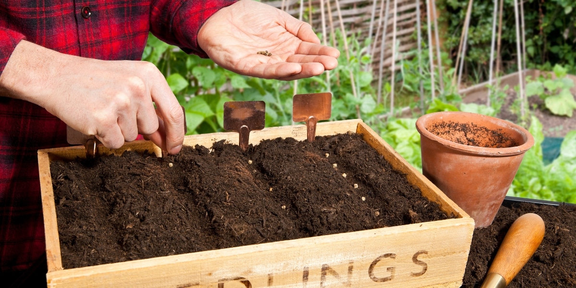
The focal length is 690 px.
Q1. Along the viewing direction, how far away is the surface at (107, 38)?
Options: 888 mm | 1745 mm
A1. 888 mm

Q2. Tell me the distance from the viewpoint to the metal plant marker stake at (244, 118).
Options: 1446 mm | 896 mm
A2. 896 mm

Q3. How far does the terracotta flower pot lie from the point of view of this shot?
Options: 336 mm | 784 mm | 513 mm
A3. 784 mm

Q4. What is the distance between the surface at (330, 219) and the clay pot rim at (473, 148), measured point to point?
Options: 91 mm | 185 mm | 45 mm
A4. 185 mm

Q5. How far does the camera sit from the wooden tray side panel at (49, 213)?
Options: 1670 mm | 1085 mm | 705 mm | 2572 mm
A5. 705 mm

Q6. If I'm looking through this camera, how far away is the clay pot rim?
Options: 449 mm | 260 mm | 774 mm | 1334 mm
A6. 774 mm

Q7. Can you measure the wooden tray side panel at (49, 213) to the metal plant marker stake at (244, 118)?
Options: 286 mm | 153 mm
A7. 286 mm

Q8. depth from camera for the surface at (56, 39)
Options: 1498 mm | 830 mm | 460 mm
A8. 830 mm

